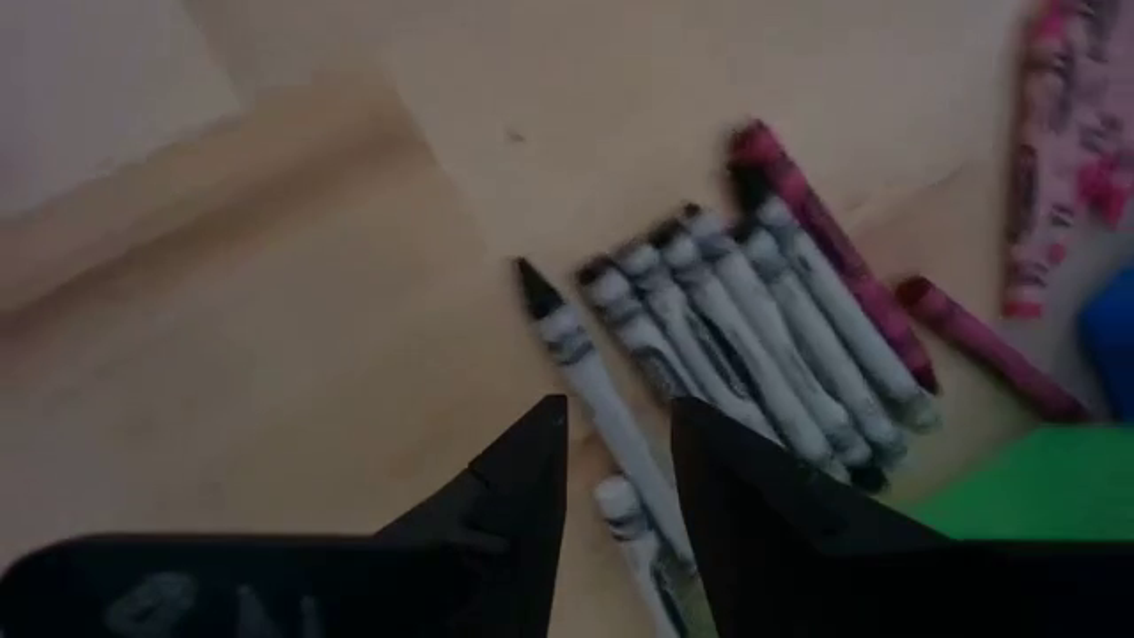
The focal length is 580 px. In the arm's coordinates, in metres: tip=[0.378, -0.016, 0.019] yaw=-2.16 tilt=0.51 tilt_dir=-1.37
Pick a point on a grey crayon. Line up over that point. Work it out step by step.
Grey crayon: pixel (576, 346)
Spot straight below the gripper: (583, 410)
Offset right in the image ≈ -0.002 m
Offset up in the image ≈ 0.014 m
Image right, in the arm's axes = (cos(yaw), sin(yaw)) = (cos(-2.16), sin(-2.16)) = (-0.556, -0.831)
Image up, in the arm's axes = (-sin(yaw), cos(yaw)) = (0.831, -0.556)
Move = offset right * image right + offset up * image up = -0.002 * (-0.556, -0.831) + 0.014 * (0.831, -0.556) = (0.013, -0.006) m
Goal = tip + move = (0.378, -0.016) + (0.013, -0.006) = (0.391, -0.022) m
Length of the move = sqrt(0.013^2 + (-0.006)^2) = 0.014 m
Lined up before the move (within 0.02 m)? 0.014 < 0.02, so yes
